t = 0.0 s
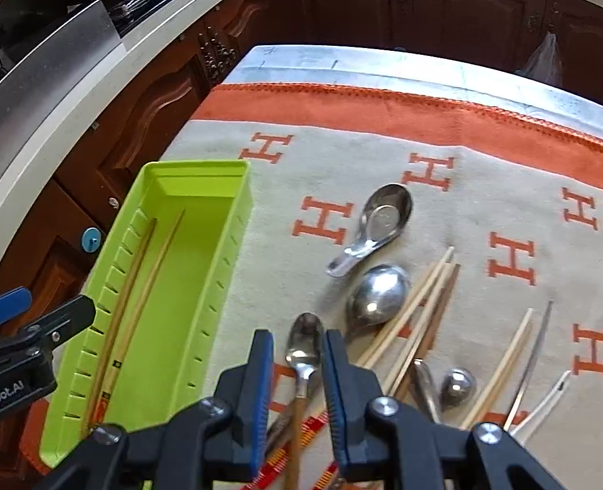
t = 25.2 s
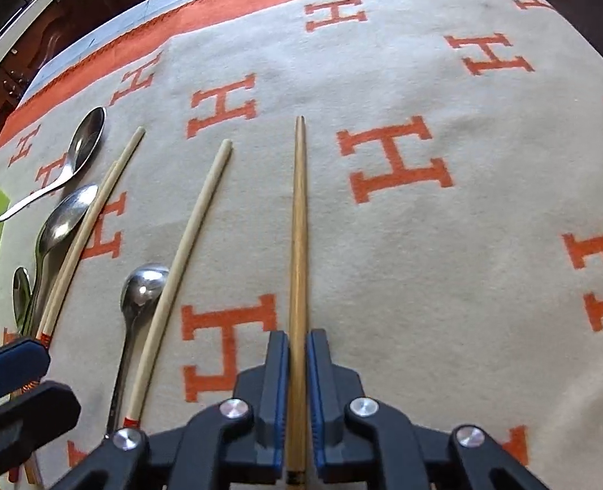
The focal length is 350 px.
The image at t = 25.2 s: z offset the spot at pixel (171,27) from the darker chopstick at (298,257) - 13.6 centimeters
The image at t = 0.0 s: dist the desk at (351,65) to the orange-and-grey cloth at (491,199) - 28.4 centimeters
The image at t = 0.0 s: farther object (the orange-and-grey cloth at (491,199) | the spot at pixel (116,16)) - The spot at pixel (116,16)
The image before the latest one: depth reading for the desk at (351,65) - 44.3 centimeters
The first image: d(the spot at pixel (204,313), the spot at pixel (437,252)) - 19.3 centimeters
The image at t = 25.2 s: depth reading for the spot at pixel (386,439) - 6.7 centimeters
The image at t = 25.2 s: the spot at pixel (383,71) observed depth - 18.1 centimeters
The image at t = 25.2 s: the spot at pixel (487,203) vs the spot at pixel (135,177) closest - The spot at pixel (487,203)
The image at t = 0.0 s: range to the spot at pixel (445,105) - 36.5 centimeters
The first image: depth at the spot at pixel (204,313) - 23.7 centimeters
